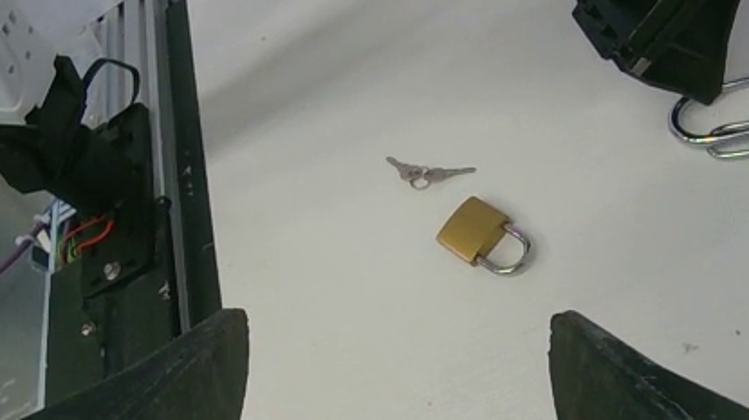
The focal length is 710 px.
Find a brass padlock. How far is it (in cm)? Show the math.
Pixel: (477, 226)
Edges: (453, 215), (524, 265)
Size in the image = sqrt((524 - 453)^2 + (265 - 215)^2) = 87 px
Real size: about 5.4 cm
Depth = focal length * real size / size in the image = 710 * 5.4 / 87 = 44.1 cm
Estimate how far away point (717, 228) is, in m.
0.376
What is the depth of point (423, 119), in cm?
51.0
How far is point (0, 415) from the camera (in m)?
0.552
